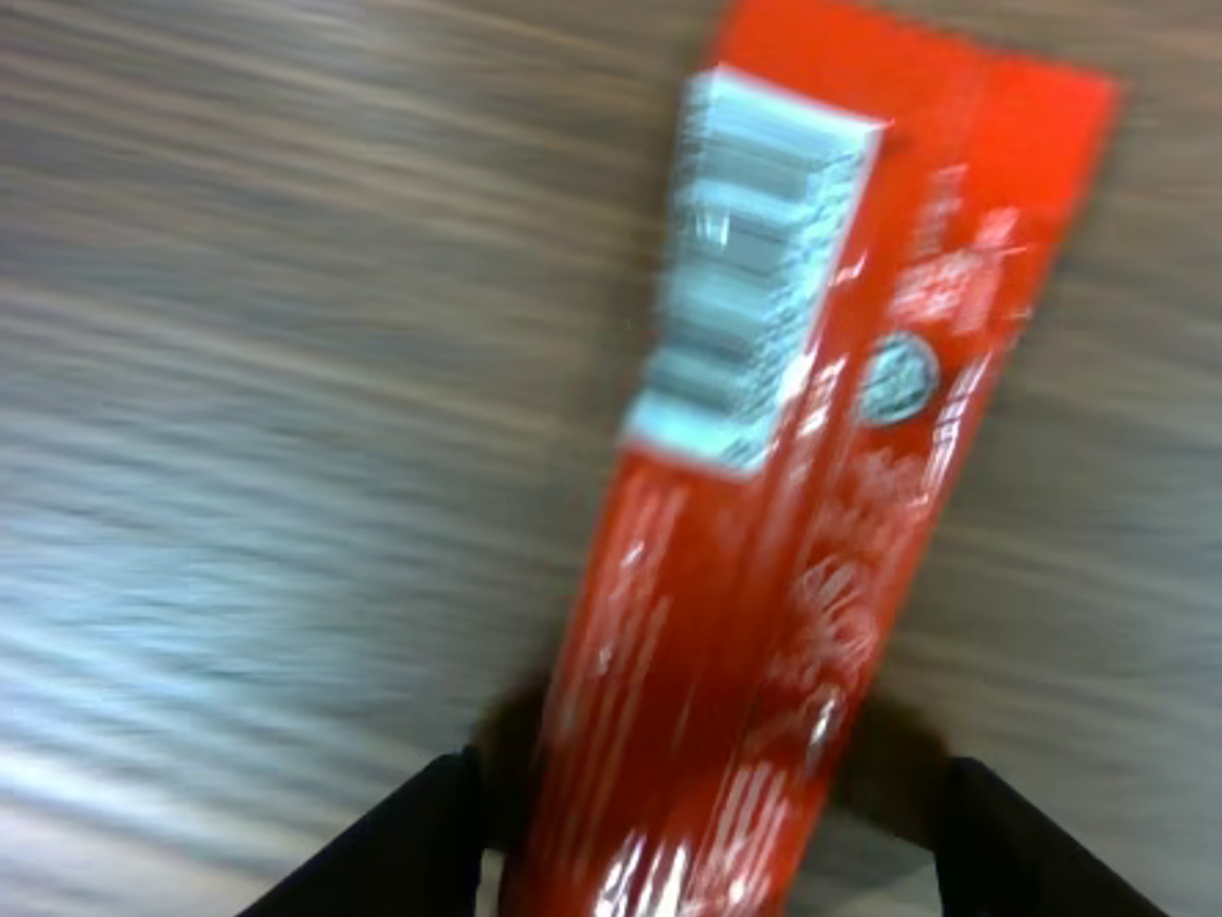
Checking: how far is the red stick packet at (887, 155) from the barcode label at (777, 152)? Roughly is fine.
Best guess: 1 cm.
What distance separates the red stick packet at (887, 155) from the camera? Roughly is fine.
Roughly 7 cm.
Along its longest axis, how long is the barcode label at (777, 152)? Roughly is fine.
Estimated 3 cm.
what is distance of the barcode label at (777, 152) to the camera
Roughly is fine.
Somewhere near 7 cm.
